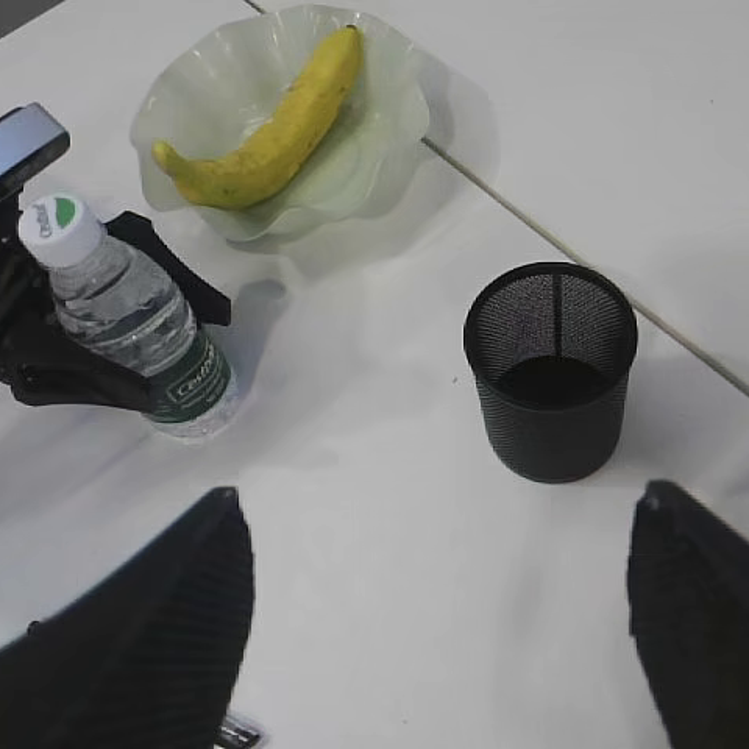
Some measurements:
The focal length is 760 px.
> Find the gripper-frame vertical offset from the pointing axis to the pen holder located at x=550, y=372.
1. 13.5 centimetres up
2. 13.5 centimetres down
2. 13.5 centimetres down
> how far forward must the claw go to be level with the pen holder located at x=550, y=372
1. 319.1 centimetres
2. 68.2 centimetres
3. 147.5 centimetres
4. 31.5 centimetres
4. 31.5 centimetres
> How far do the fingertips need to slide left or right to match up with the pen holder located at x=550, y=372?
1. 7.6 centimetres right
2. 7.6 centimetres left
1. 7.6 centimetres right
